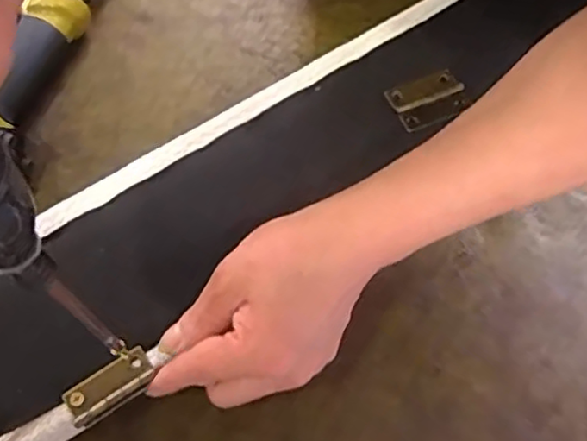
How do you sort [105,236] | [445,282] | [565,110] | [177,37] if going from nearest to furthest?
[565,110] < [105,236] < [445,282] < [177,37]

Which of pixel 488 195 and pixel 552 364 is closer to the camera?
pixel 488 195

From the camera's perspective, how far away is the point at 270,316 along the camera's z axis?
1.030 ft

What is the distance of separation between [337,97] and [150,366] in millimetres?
220

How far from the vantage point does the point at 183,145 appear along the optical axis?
414mm

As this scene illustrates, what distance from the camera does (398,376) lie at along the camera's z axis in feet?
1.302

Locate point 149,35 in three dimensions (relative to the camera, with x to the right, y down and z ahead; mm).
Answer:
(-116, -149, 503)

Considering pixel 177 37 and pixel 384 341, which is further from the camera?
pixel 177 37

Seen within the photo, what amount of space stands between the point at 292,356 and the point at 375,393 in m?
0.096

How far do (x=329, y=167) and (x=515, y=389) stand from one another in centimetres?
18.1

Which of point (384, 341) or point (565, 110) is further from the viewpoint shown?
point (384, 341)

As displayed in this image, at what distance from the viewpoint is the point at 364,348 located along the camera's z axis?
1.319 ft

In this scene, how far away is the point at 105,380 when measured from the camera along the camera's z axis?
346 millimetres

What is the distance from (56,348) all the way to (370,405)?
19.1cm

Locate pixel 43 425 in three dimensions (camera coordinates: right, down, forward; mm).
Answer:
(-137, 112, 335)

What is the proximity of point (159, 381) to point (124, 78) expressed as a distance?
0.250 metres

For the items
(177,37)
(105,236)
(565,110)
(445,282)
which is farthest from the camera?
(177,37)

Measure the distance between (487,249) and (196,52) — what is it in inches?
10.53

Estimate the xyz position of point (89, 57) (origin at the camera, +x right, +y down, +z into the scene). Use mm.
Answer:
(-163, -130, 495)

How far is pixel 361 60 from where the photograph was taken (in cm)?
45.2

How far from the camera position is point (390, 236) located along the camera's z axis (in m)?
0.332

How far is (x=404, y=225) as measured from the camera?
1.082 feet

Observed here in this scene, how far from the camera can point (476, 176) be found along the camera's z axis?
319 mm
